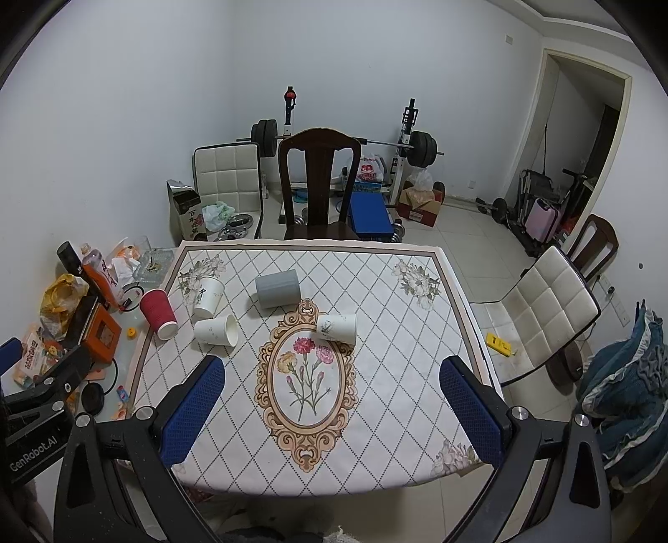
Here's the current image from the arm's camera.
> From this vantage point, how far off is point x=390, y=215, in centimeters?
220.0 centimeters.
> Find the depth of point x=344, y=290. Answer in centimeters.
68.2 centimeters.
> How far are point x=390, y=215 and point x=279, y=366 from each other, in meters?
1.951 meters.
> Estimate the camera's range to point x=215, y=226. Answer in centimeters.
122.7 centimeters.
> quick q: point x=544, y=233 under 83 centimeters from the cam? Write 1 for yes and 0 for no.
0
